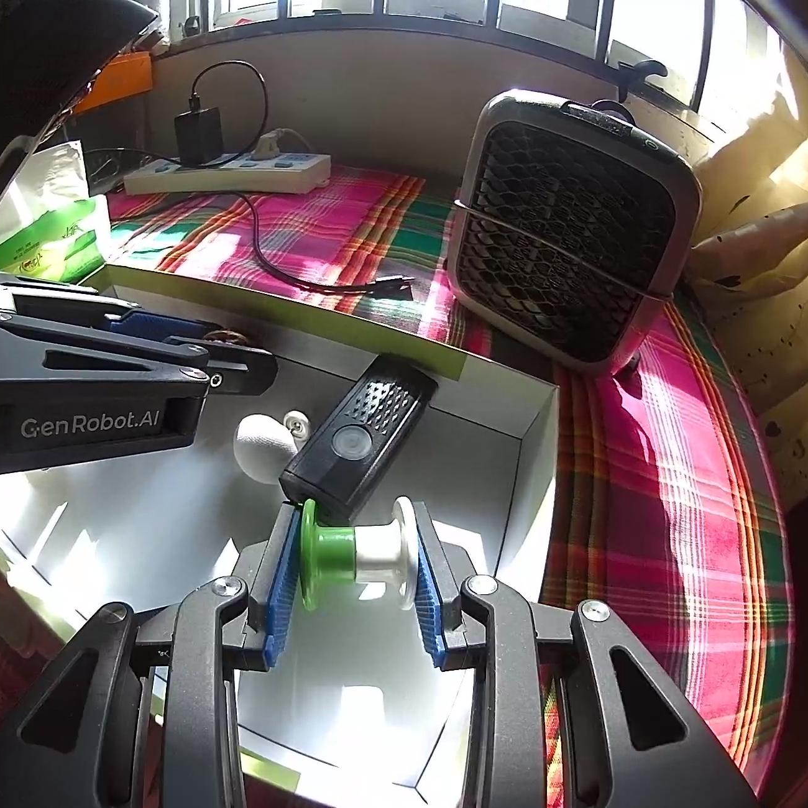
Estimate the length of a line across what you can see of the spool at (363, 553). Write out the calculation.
True span ≈ 3.1 cm
Edge pixels: (300, 554), (417, 553)
Span in the image = √((417 − 300)² + (554 − 553)²) = 117 px
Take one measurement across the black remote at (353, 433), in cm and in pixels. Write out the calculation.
True span ≈ 2.7 cm
Edge pixels: (328, 415), (390, 461)
Span in the image = √((390 − 328)² + (461 − 415)²) = 77 px
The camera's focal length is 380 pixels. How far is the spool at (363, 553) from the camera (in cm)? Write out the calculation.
Depth = focal length × true span ÷ span in the image = 380 × 3.1 ÷ 117 = 10.1 cm
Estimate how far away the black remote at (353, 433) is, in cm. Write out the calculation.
Depth = focal length × true span ÷ span in the image = 380 × 2.7 ÷ 77 = 13.3 cm
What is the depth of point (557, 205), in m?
0.130
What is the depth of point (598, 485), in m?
0.142
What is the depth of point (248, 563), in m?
0.088
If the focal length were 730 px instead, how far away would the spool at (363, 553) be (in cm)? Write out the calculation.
Depth = focal length × true span ÷ span in the image = 730 × 3.1 ÷ 117 = 19.3 cm
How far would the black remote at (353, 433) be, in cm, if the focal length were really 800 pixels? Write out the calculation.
Depth = focal length × true span ÷ span in the image = 800 × 2.7 ÷ 77 = 28.1 cm
